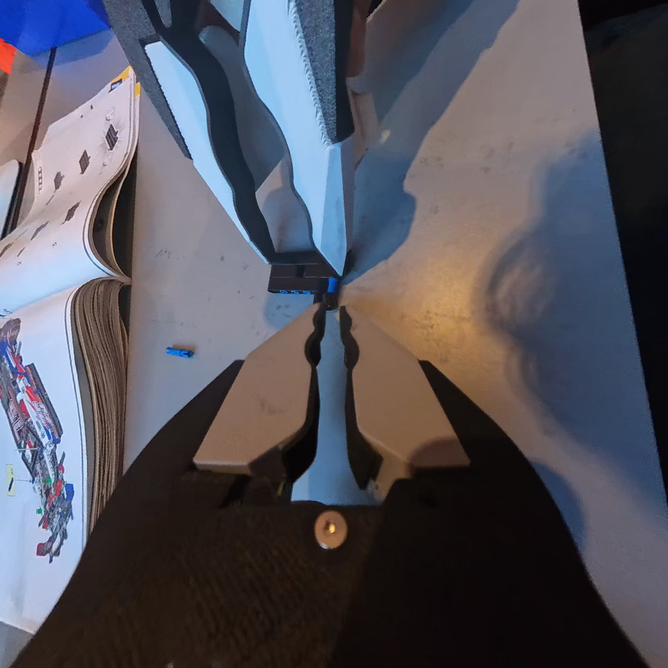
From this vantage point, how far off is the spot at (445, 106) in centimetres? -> 15.1 centimeters.
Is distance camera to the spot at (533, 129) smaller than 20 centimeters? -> Yes.
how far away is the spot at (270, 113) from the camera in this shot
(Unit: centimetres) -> 10.3 centimeters.
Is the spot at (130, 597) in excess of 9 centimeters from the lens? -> No.
